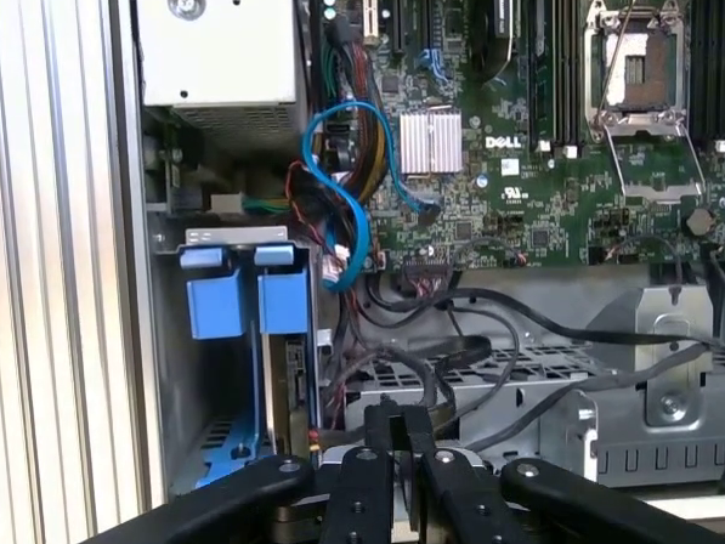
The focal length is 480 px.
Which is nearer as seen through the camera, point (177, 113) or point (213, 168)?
point (177, 113)

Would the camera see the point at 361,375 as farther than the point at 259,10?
Yes

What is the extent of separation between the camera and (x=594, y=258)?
0.358m

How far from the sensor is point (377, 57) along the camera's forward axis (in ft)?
1.105

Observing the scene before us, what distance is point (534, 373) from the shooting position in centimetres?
29.8

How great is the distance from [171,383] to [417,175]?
0.692 ft

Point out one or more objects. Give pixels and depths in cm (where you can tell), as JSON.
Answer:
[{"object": "looping blue cable", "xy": [358, 222]}, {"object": "blue carriers", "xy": [248, 301], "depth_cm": 22.6}, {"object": "perforated drive cage", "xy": [502, 370], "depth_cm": 30.7}, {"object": "power-supply box", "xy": [216, 40], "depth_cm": 19.4}]

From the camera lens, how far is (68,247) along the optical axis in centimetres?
35.2

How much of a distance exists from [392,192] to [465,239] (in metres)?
0.064

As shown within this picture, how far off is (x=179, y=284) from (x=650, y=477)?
297 mm

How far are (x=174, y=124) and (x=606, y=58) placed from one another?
0.999 ft

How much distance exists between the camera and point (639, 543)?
84 mm

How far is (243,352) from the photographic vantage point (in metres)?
0.354

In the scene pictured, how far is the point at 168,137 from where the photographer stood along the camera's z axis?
219 millimetres

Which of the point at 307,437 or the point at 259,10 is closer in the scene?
the point at 259,10

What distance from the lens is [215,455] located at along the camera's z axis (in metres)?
0.244

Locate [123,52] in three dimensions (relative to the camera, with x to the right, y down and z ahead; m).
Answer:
(-0.095, -0.087, 0.188)

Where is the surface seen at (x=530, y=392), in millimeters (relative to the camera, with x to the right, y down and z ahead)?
(98, 71, 281)
